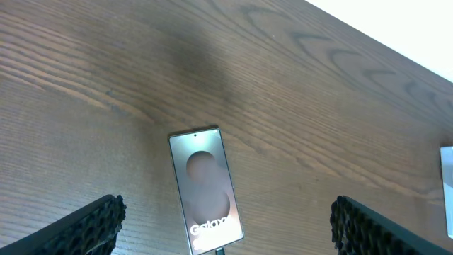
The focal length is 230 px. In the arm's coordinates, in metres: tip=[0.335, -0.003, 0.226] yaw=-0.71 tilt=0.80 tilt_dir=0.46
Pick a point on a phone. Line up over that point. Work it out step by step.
Phone: pixel (200, 165)
Where the gripper would land: (160, 194)
Error right in the picture ~ 0.050 m
Error up in the picture ~ 0.040 m
Picture right, in the arm's axes = (cos(yaw), sin(yaw)) = (cos(-0.71), sin(-0.71)) = (0.758, -0.652)
Picture up, in the arm's axes = (-sin(yaw), cos(yaw)) = (0.652, 0.758)
Move = error right * picture right + error up * picture up = 0.050 * (0.758, -0.652) + 0.040 * (0.652, 0.758) = (0.064, -0.002) m
Goal = tip + move = (0.335, -0.003) + (0.064, -0.002) = (0.399, -0.005) m
Distance to move = sqrt(0.064**2 + (-0.002)**2) = 0.064 m
Already lined up (within 0.02 m)? 0.064 >= 0.02, so no
